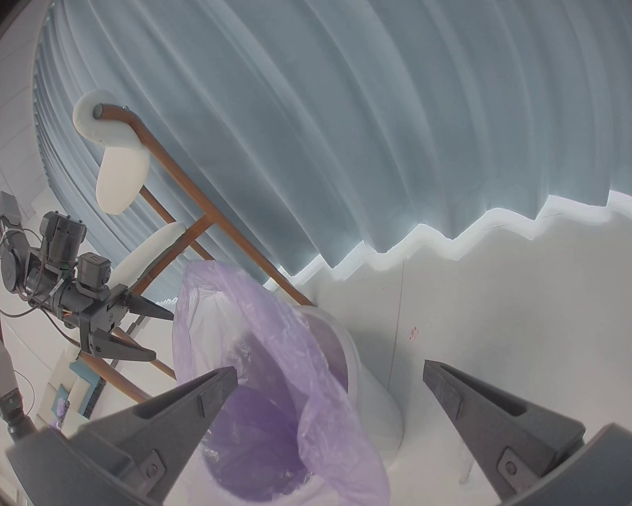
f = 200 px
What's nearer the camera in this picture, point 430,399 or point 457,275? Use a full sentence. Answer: For point 430,399 versus point 457,275, closer to the camera is point 430,399.
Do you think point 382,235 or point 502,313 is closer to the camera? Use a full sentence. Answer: Depth-wise, of point 382,235 and point 502,313, the nearer is point 502,313.
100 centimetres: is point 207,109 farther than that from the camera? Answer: Nope
